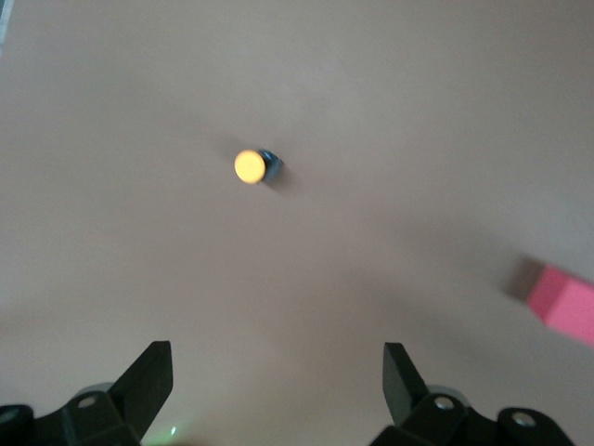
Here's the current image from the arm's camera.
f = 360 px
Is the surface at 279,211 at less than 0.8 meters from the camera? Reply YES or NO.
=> YES.
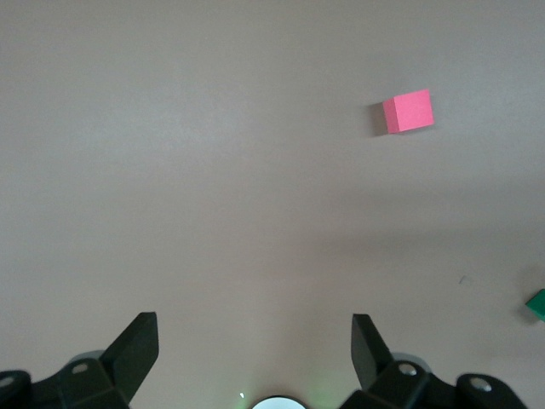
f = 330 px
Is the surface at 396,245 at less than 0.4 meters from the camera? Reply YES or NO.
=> NO.
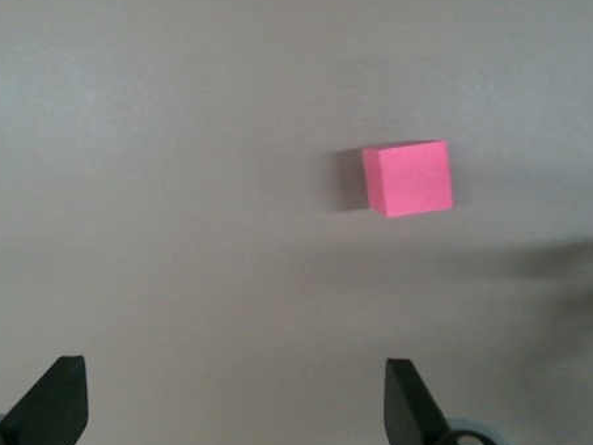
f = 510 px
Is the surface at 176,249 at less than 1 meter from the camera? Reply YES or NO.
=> YES.
